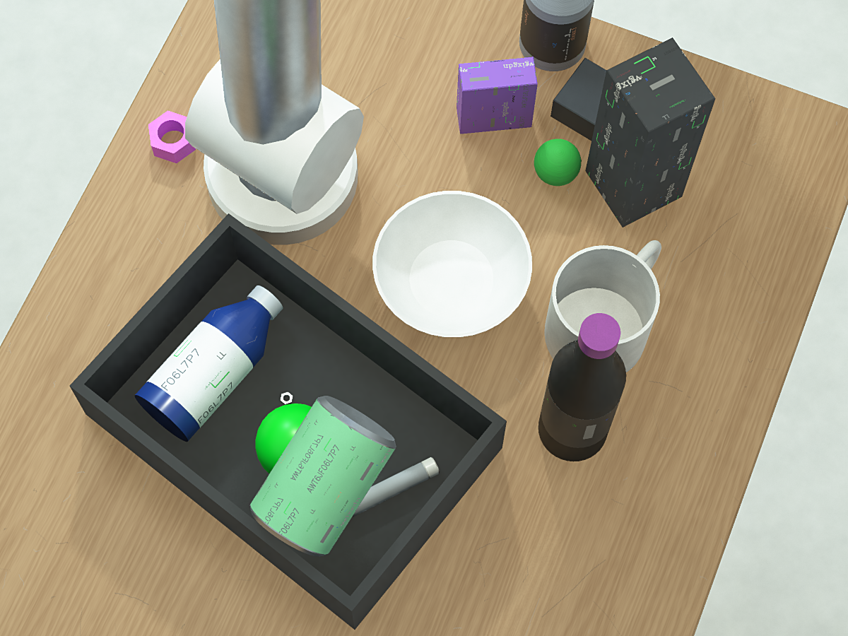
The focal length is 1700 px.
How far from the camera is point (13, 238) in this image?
2501 millimetres

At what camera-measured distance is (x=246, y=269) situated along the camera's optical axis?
1.514 meters

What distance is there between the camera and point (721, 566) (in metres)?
2.327

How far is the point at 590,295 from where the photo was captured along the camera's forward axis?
150.6 centimetres

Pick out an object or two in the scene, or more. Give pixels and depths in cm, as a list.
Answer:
- ball (557, 162): 151.3 cm
- nut (166, 126): 155.8 cm

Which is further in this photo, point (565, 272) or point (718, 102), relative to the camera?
point (718, 102)

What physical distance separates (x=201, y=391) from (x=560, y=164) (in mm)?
379

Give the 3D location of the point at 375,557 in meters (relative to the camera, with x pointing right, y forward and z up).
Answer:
(-0.040, 1.419, -0.200)

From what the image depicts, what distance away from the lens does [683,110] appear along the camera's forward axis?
1370 millimetres

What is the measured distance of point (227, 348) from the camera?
1.426 meters

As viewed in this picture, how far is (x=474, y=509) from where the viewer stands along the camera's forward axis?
143.8 cm

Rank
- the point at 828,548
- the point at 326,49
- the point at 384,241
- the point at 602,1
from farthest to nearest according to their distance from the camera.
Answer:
the point at 602,1
the point at 828,548
the point at 326,49
the point at 384,241

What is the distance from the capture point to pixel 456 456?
4.763 feet

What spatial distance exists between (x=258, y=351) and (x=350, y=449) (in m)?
0.166

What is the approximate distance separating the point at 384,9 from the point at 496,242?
10.63 inches

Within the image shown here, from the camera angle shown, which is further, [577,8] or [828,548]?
[828,548]

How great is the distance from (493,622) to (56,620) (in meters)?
0.360

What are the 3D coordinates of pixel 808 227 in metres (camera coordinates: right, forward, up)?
(0.347, 1.536, 0.082)
